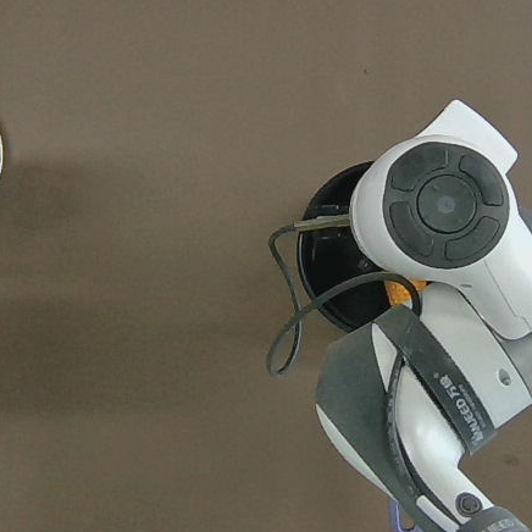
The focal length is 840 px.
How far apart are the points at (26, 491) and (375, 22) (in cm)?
60.6
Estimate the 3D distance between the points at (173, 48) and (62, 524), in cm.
50.4
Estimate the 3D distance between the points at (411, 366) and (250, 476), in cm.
43.0
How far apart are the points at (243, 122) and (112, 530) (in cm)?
43.6
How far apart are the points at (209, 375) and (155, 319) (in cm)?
8.0
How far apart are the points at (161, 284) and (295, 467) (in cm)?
23.3
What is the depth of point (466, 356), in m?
0.48
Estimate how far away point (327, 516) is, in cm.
84.7
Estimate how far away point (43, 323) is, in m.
0.86
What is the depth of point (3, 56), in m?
0.90
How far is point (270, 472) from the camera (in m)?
0.85
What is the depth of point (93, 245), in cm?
88.1
